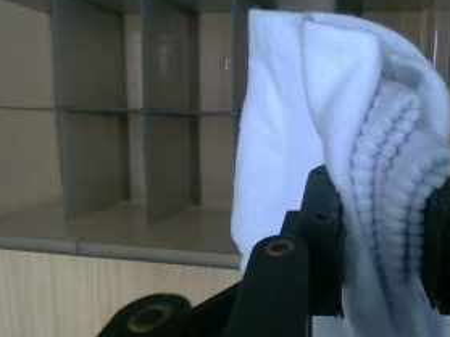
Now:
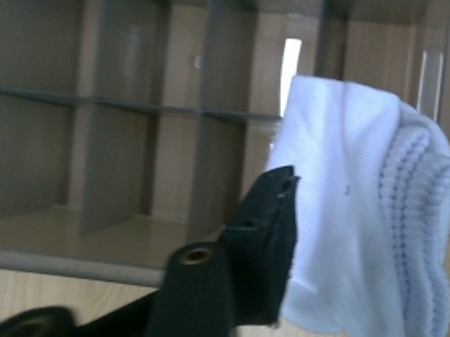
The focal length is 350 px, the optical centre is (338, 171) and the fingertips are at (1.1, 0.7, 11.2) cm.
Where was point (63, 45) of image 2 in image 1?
[111, 63]
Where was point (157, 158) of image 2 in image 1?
[200, 156]
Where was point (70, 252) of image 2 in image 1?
[140, 241]
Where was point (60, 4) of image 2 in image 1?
[104, 25]
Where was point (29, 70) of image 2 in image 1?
[88, 89]
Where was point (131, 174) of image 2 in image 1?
[181, 172]
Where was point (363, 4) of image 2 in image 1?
out of view
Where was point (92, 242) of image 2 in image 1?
[157, 231]
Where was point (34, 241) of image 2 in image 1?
[114, 233]
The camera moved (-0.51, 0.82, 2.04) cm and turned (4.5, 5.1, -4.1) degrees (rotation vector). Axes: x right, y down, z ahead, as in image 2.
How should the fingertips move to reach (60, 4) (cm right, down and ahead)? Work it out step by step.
Same point in image 1: (104, 25)
Lens distortion: small
Without the rotation = (104, 25) rotated by (-4.5, -5.1, 4.1) degrees = (75, 30)
Disparity in y = 30 - 4 = 26 px
Pixels from centre = 30 - 171 = -141 px
Depth = (focal length * move down - pixels from centre * move ahead) / disparity = (350 * 0.82 - (-141) * 2.04) / 26 = (287 - (-287.64)) / 26 = 574.64 / 26 = 22.1 cm
Right of the camera ~ -17.8 cm
Down from the camera ~ -10.7 cm
Offset = (right, down, depth) - fingertips = (-17.8, -10.7, 22.1) - (1.1, 0.7, 11.2) = (-18.9, -11.4, 10.9) cm
Would closing now pinch that exact spot? no
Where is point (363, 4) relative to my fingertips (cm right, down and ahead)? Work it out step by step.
Same point in image 1: out of view, so can't triangulate
Estimated depth ~ 20.1 cm
Right of the camera = (x - centre x) * depth / focal length = (363 - 338) * 20.1 / 350 = 1.4 cm
Down from the camera = (y - centre y) * depth / focal length = (4 - 171) * 20.1 / 350 = -9.6 cm
Offset = (right, down, depth) - fingertips = (1.4, -9.6, 20.1) - (1.1, 0.7, 11.2) = (0.3, -10.3, 8.9) cm
Would closing now pinch that exact spot? no
